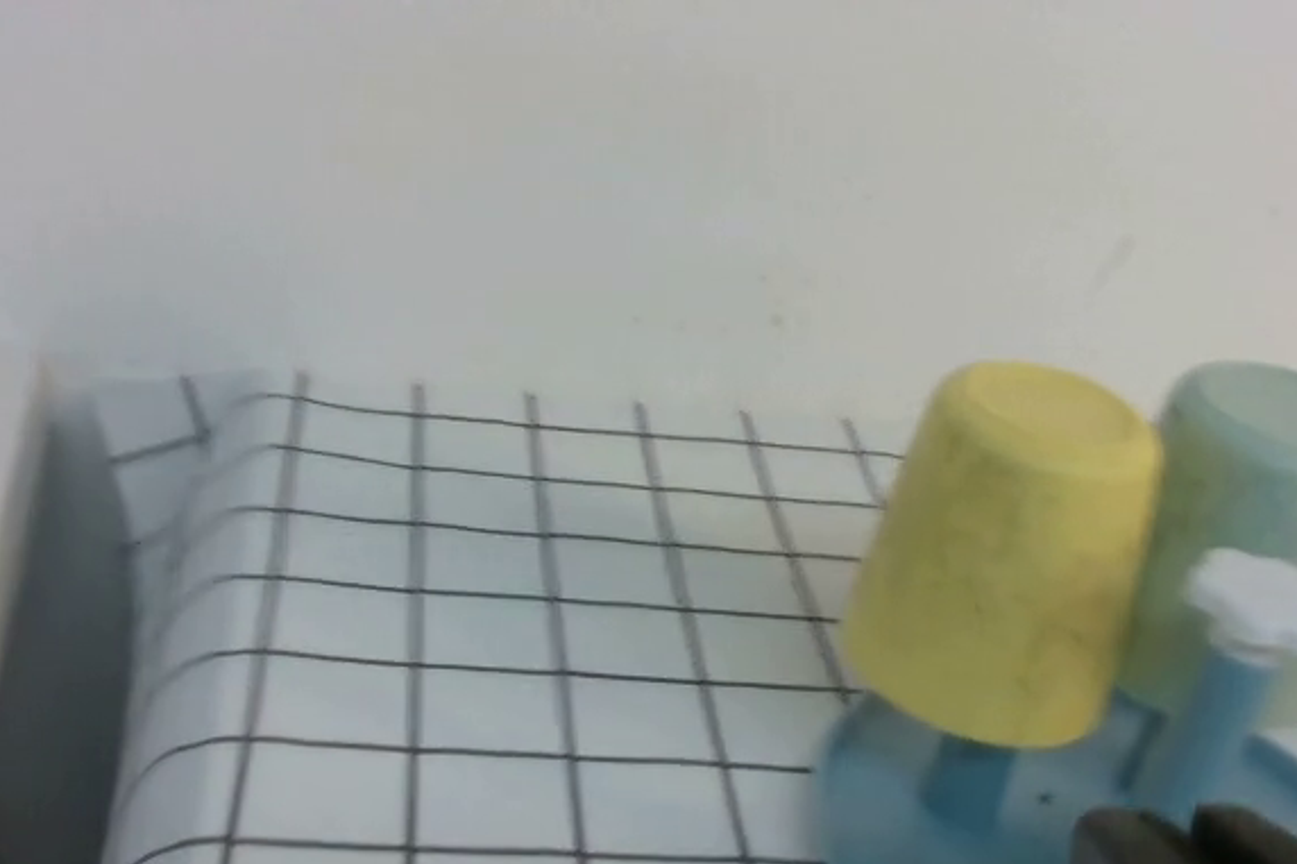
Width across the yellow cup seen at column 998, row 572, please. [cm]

6.8 cm

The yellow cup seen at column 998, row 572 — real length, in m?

0.103 m

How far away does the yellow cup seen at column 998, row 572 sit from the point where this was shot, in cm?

35.8 cm

